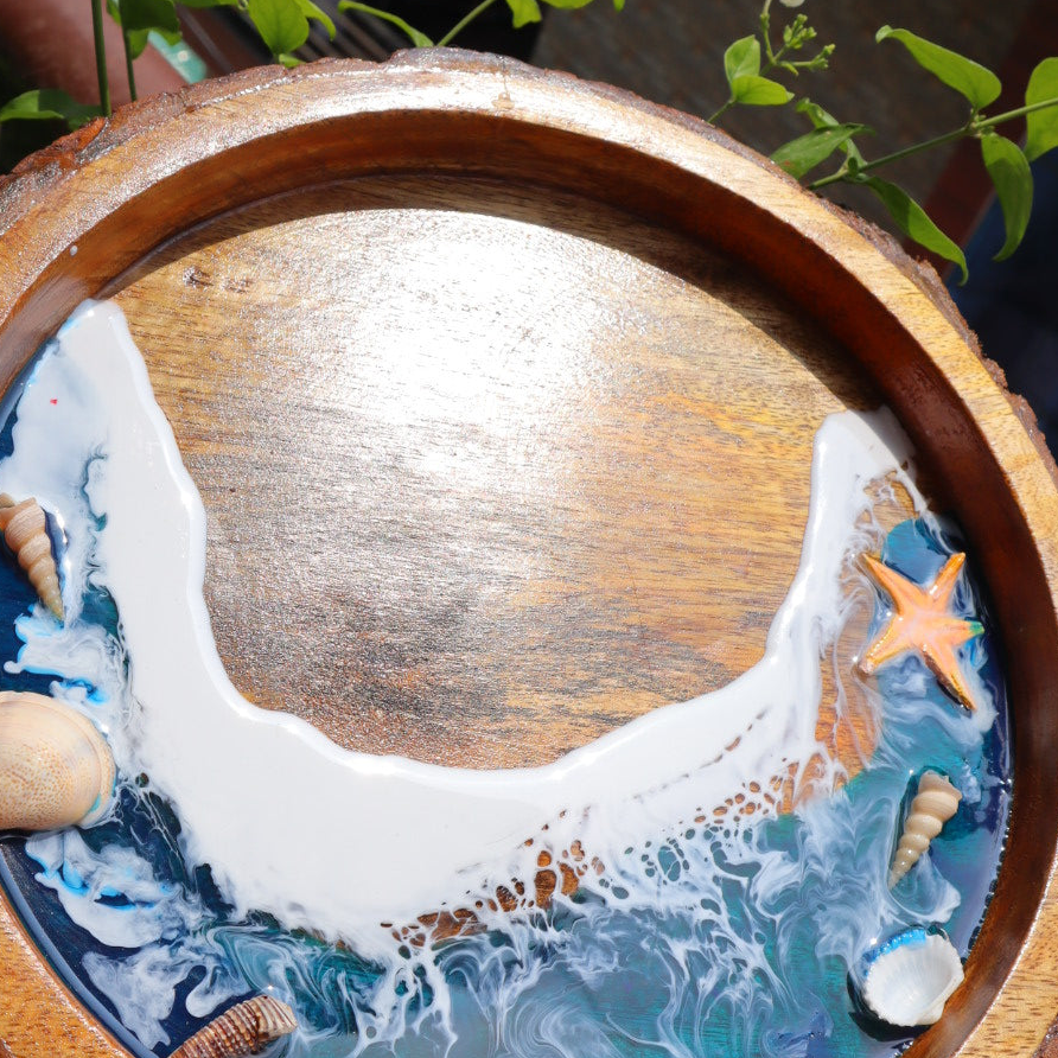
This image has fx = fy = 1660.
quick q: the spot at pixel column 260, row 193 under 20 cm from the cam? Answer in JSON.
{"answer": false}
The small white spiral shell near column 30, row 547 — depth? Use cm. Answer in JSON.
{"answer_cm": 35.0}
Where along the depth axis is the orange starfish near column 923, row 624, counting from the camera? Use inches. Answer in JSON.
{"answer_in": 15.5}
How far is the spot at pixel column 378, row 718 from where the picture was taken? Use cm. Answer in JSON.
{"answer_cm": 35.4}
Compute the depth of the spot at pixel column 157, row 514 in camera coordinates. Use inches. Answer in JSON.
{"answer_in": 14.4}
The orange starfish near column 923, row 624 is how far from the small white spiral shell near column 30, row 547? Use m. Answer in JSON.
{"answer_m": 0.205}
